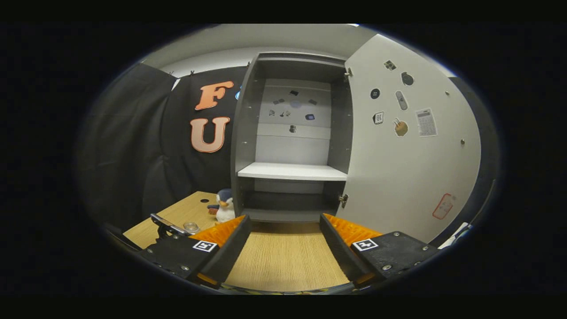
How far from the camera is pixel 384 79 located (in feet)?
0.748

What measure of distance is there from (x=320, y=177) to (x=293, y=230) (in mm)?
302

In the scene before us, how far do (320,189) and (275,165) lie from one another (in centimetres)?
35.2

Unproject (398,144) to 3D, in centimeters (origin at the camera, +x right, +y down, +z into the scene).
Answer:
(23.7, -4.4, 22.2)

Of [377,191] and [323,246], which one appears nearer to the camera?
[377,191]

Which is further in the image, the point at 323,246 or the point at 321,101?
the point at 321,101

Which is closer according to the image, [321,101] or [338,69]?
[338,69]

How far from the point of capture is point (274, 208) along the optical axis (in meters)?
0.627

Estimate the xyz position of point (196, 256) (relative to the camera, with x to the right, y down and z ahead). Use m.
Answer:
(-0.052, 0.062, 0.053)

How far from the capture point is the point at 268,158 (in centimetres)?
78.6

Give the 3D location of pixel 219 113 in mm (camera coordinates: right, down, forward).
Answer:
(-487, -425, 920)

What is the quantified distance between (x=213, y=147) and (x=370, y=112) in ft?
3.291

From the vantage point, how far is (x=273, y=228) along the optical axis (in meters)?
0.571

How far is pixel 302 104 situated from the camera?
2.434ft

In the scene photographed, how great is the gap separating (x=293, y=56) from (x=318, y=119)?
419mm

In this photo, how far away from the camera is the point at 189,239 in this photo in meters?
0.070

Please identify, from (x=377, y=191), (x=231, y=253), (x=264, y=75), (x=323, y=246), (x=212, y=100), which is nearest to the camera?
(x=231, y=253)

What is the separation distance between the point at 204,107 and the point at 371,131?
44.50 inches

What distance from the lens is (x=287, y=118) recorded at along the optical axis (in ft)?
2.458

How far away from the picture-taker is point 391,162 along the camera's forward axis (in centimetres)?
24.4

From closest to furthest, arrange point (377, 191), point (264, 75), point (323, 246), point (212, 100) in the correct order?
point (377, 191) → point (323, 246) → point (264, 75) → point (212, 100)

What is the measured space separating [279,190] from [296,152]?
11.18 inches

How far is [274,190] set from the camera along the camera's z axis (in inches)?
33.25
